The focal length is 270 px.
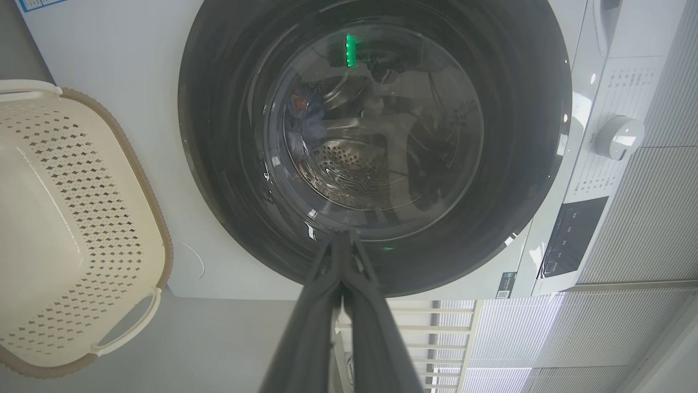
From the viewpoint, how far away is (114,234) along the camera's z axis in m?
0.401

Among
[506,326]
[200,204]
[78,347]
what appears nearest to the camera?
[78,347]

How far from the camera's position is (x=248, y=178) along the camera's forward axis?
380 millimetres

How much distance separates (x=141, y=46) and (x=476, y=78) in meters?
0.422

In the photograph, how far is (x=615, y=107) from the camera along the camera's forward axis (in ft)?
1.044

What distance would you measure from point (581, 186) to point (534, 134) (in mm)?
142

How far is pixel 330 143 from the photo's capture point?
0.393m

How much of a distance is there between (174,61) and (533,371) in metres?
2.799

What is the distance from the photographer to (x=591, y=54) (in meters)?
0.293

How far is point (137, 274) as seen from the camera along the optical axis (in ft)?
1.308

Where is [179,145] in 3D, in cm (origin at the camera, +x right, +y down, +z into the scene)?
(-25.2, -9.6, 38.3)

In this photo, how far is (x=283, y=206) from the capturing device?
41.5 centimetres

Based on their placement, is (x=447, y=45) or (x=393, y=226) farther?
(x=393, y=226)

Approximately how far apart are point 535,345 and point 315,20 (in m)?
2.404

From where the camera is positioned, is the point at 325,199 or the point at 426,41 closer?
the point at 426,41

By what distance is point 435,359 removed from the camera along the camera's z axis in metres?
2.065

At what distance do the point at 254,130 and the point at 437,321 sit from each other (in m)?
1.870

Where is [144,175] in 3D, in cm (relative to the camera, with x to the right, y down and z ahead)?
(-29.8, -5.1, 37.5)

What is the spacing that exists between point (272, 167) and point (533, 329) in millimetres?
2138

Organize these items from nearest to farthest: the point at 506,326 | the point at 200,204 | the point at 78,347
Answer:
the point at 78,347, the point at 200,204, the point at 506,326

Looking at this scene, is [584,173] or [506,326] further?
[506,326]

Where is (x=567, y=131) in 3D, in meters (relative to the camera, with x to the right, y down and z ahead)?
(0.255, -0.093, 0.303)

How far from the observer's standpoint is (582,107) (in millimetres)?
320
